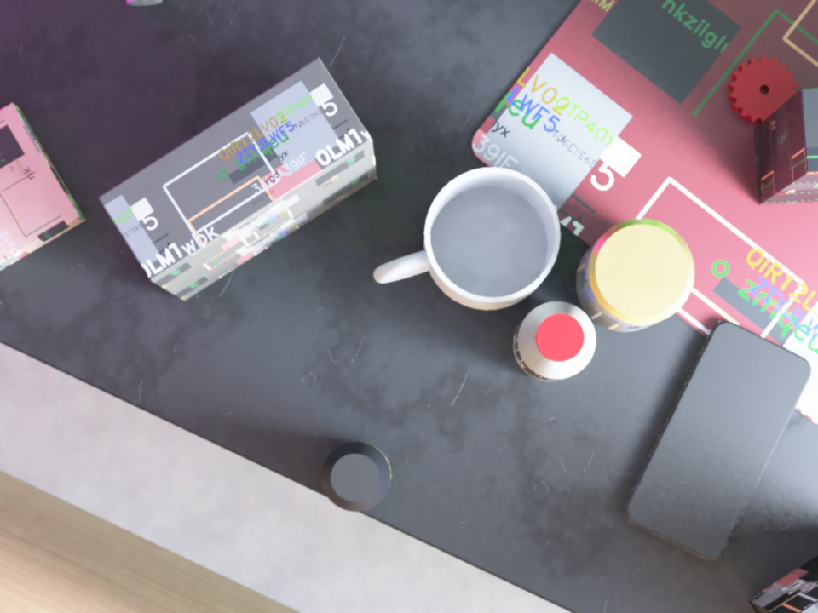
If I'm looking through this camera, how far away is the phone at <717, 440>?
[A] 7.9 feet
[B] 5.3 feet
B
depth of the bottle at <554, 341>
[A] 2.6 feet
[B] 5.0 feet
B
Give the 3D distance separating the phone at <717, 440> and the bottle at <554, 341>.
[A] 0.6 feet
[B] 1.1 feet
A
